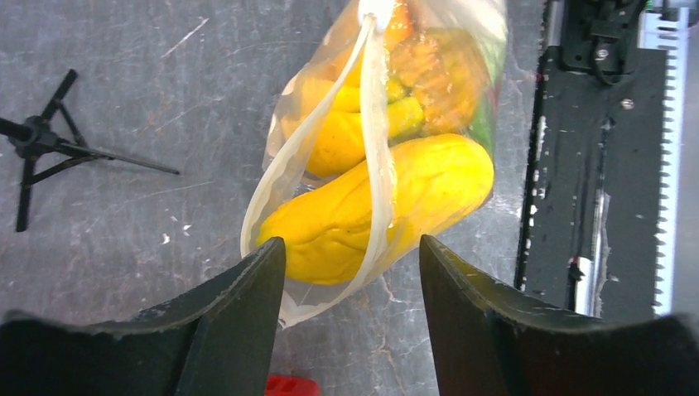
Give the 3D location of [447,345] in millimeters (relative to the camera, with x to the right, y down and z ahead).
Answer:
(28, 42, 100)

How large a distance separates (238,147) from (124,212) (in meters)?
0.14

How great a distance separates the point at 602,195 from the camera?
1.083 ft

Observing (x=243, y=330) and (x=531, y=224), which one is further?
(x=531, y=224)

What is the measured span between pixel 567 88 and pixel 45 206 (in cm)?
57.0

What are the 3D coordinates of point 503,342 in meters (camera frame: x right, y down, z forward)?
(0.027, 0.026, 0.063)

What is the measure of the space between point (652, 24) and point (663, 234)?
8.35 inches

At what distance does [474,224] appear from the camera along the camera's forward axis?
13.48 inches

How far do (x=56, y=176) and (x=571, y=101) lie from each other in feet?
1.82

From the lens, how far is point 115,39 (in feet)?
1.39

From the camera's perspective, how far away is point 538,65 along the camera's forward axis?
1.186 feet

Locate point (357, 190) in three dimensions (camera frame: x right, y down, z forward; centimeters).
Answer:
(0.3, -0.3, 14.2)

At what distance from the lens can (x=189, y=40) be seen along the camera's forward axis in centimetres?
41.2

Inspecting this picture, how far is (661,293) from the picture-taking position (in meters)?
0.31

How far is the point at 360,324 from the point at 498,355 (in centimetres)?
29.0

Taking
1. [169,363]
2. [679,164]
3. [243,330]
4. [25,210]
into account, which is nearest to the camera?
[169,363]

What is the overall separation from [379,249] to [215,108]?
1.067 ft

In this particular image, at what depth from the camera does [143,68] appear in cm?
41.3

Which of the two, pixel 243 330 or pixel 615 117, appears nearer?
pixel 243 330

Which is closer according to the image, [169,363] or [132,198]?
[169,363]

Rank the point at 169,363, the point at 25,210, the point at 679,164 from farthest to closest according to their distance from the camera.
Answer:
1. the point at 25,210
2. the point at 679,164
3. the point at 169,363

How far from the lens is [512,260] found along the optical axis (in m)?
0.33

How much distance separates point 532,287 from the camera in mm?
326
